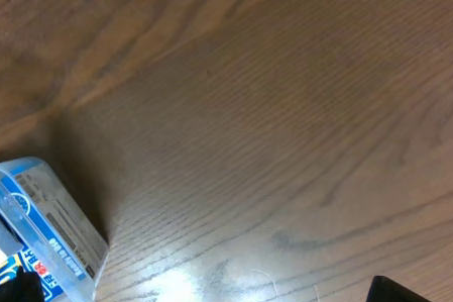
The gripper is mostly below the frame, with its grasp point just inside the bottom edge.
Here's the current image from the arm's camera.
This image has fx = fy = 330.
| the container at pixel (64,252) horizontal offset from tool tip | left: 4 in |
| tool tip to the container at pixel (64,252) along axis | 4 in |
